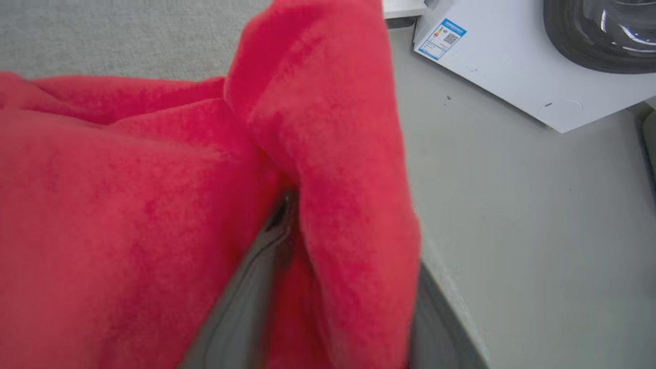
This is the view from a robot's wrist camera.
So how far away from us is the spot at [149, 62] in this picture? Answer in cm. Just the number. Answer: 12.4
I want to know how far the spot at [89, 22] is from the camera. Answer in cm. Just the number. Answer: 12.0
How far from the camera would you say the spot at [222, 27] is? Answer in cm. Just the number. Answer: 14.9
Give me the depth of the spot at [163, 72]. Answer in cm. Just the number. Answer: 12.5
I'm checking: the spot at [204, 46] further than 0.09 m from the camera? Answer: Yes
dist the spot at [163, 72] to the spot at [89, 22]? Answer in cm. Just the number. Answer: 4.6
